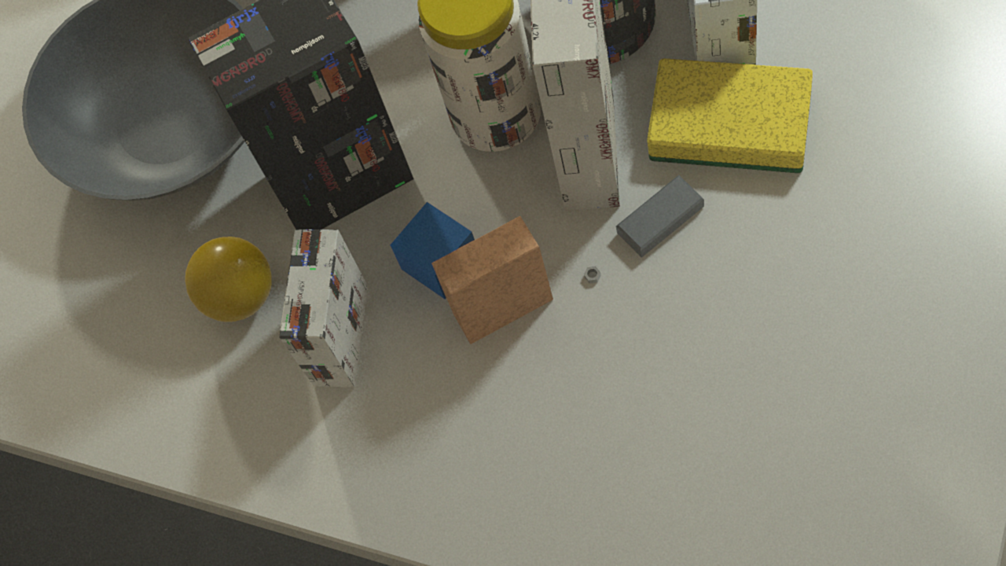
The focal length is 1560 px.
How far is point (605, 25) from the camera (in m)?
1.049
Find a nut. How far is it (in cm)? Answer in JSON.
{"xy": [590, 270], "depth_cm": 103.3}
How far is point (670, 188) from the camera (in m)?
1.037
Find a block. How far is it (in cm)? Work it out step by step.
Pixel: (428, 244)
Edge pixels: (413, 277), (452, 219)
Size in the image = sqrt((452 - 413)^2 + (277 - 219)^2) = 70 px
Real size: about 4.8 cm
Distance from the camera = focal length * real size / size in the image = 1560 * 4.8 / 70 = 107.0 cm
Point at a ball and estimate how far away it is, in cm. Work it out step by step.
Pixel: (228, 279)
Edge pixels: (185, 285), (270, 273)
Size in the image = sqrt((270 - 185)^2 + (285 - 273)^2) = 86 px
Real size: about 5.5 cm
Distance from the camera = focal length * real size / size in the image = 1560 * 5.5 / 86 = 99.8 cm
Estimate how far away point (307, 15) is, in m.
0.936
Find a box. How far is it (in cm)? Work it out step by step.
Pixel: (494, 280)
Edge pixels: (449, 304), (541, 255)
Size in the image = sqrt((541 - 449)^2 + (304 - 255)^2) = 104 px
Real size: about 6.4 cm
Distance from the camera = focal length * real size / size in the image = 1560 * 6.4 / 104 = 96.0 cm
